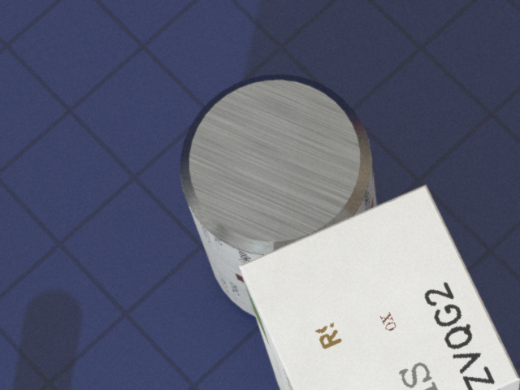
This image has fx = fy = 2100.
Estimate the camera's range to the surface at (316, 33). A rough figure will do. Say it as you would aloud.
Nine hundred forty-one millimetres

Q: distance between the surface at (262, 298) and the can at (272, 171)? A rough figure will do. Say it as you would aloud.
Ninety-seven millimetres

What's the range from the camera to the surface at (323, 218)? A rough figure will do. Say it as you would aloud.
Seven hundred ninety-seven millimetres

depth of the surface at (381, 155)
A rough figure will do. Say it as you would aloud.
Nine hundred twenty millimetres

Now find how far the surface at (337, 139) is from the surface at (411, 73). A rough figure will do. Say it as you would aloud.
One hundred thirty-four millimetres

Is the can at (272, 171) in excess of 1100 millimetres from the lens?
No

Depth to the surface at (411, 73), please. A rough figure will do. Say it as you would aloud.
Nine hundred thirty-one millimetres

